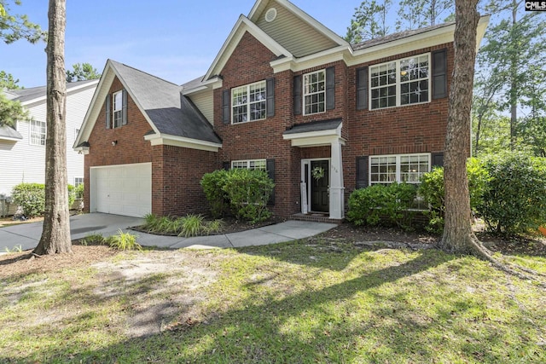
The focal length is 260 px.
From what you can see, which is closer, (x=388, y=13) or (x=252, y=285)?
(x=252, y=285)

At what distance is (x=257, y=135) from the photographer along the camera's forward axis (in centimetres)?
1082

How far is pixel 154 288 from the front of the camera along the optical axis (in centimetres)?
395

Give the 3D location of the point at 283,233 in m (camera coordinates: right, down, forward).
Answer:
(0.32, 1.53, 7.75)

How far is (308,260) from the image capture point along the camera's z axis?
524cm

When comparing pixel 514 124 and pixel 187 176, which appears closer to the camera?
pixel 187 176

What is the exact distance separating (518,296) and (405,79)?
7.30 meters

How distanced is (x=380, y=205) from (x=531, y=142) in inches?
663

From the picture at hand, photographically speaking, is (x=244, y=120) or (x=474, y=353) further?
(x=244, y=120)

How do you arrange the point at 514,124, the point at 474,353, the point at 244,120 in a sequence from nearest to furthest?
1. the point at 474,353
2. the point at 244,120
3. the point at 514,124

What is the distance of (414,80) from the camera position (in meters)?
8.62

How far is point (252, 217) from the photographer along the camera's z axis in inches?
367

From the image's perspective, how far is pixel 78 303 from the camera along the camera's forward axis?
3.50 metres

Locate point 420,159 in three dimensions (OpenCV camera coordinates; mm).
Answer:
(4844, -730, 8516)

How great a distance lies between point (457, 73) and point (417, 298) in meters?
4.73

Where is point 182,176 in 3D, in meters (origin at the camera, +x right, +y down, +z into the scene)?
(-3.66, -0.21, 10.53)

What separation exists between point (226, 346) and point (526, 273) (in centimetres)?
518

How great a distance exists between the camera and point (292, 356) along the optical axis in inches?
95.5

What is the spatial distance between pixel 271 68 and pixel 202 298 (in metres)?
9.35

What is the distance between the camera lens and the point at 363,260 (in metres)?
5.17

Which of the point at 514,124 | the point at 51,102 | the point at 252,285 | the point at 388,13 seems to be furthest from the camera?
the point at 388,13

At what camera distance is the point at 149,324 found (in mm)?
2979

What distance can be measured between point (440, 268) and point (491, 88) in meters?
20.8
